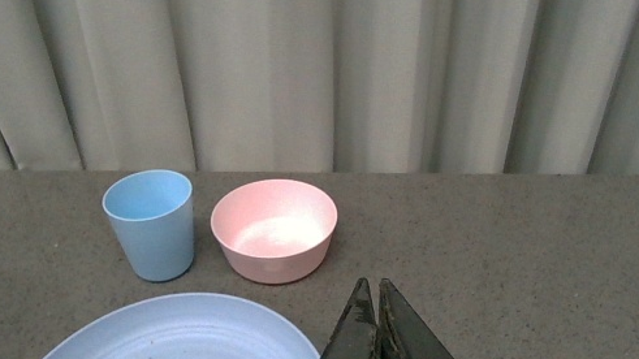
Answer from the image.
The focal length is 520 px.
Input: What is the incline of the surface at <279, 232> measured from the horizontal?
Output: 16 deg
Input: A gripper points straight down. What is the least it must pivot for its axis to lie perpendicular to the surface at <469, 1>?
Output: 89 deg
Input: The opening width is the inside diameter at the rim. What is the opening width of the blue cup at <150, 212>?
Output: 0.072m
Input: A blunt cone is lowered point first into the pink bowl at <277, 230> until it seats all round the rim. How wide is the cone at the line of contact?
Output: 0.116m
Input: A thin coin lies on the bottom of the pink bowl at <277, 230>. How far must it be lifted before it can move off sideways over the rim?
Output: 0.045m
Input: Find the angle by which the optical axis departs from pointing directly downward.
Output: 57 deg
